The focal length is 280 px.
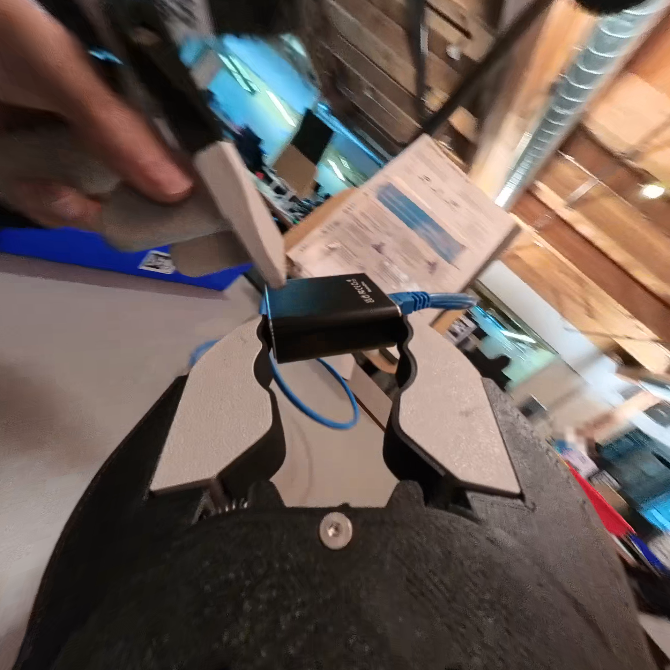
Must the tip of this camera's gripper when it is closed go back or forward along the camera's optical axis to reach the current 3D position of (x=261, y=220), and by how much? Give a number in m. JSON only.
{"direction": "back", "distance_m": 0.034}

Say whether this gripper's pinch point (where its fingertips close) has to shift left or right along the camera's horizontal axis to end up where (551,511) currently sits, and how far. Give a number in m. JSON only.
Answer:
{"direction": "right", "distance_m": 0.043}

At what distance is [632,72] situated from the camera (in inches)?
92.55

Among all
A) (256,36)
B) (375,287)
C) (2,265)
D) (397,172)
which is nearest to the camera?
(375,287)

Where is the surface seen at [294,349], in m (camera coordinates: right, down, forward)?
(-0.017, 0.006, 0.118)

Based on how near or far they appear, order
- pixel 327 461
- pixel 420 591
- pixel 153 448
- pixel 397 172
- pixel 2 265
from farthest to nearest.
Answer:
pixel 397 172, pixel 327 461, pixel 2 265, pixel 153 448, pixel 420 591

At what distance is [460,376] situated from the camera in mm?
90

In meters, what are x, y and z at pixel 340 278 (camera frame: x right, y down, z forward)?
(0.003, -0.029, 0.144)

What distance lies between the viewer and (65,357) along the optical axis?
8.31 inches

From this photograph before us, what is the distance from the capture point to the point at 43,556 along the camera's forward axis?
136 millimetres

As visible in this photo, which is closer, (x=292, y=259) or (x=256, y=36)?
(x=256, y=36)

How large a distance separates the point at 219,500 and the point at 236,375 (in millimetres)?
37

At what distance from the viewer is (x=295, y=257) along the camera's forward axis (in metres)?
0.514

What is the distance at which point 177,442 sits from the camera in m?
0.069

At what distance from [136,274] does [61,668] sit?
1.249 ft

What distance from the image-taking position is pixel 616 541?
1.501 metres

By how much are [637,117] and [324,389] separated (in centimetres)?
371.9

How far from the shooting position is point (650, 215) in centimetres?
326.0

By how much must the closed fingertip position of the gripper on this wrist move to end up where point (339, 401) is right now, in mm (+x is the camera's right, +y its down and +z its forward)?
(8, 123, 343)

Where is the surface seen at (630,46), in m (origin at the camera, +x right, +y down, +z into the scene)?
(1.656, -1.615, 1.574)

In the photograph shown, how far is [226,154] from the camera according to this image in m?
0.100

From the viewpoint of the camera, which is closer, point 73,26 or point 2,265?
point 73,26

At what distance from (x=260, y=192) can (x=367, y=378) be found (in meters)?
1.759

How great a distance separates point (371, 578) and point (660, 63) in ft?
12.877

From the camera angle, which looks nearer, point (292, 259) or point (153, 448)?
point (153, 448)

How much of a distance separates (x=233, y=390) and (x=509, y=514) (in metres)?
0.073

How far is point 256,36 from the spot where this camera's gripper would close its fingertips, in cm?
16.6
